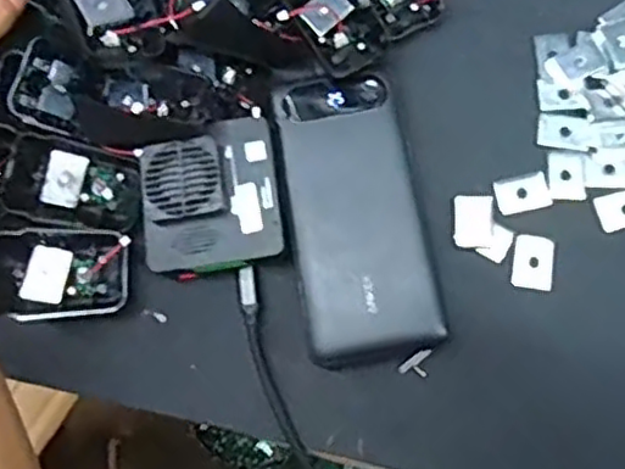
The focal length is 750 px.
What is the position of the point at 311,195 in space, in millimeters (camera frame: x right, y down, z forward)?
(0, -22, 402)

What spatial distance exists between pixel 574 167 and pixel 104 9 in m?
0.272

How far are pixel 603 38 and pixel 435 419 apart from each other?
0.234 m

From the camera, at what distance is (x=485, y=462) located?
1.295ft

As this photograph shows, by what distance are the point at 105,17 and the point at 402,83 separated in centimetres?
16.8

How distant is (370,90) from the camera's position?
0.409 m

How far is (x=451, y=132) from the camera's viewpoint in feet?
1.373

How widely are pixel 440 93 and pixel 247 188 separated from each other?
12.5 cm

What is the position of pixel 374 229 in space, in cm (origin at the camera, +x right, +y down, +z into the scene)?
(3.4, -0.4, 39.8)

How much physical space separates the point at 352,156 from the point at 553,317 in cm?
13.8

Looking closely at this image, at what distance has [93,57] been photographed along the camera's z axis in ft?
1.255

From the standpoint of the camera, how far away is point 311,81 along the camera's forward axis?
16.27 inches

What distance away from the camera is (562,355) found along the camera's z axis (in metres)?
0.398

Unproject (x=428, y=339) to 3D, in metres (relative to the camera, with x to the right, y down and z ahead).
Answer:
(0.060, 0.052, 0.392)

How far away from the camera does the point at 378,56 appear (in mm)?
414

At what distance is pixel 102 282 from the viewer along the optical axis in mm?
426

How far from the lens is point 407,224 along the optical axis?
400mm

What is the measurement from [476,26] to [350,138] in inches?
4.19
